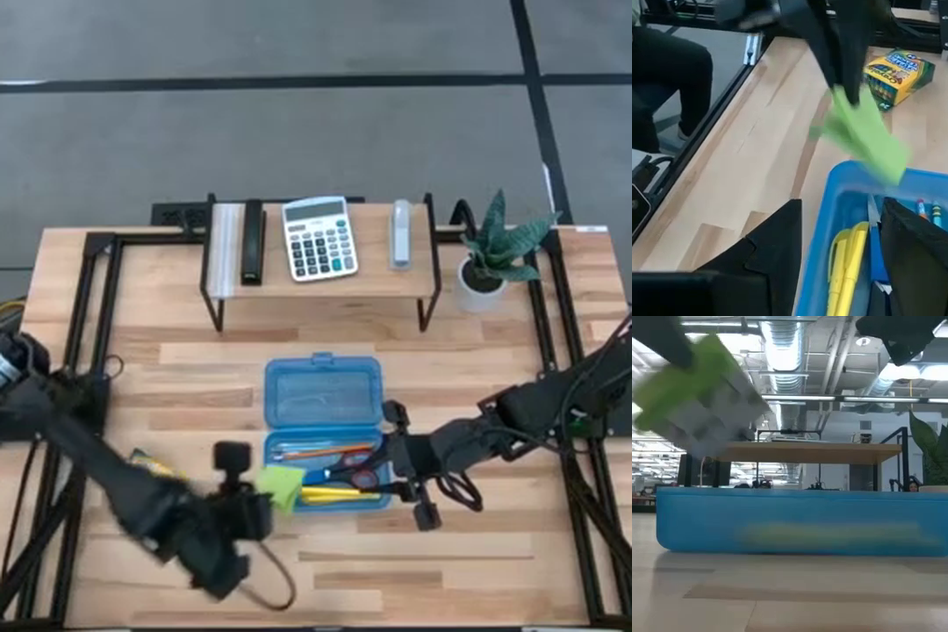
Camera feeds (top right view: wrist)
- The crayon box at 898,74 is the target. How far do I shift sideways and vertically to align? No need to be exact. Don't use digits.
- Eleven centimetres to the right, then two centimetres up
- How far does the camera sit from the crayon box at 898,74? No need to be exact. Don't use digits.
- Forty-three centimetres
